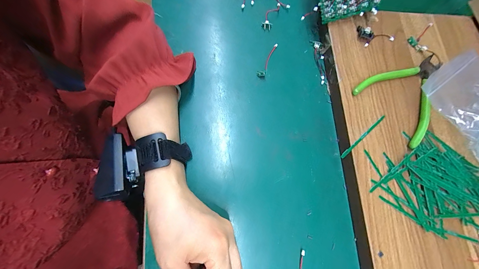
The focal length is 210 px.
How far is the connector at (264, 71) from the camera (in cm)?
31.4
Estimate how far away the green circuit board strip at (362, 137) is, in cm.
26.9
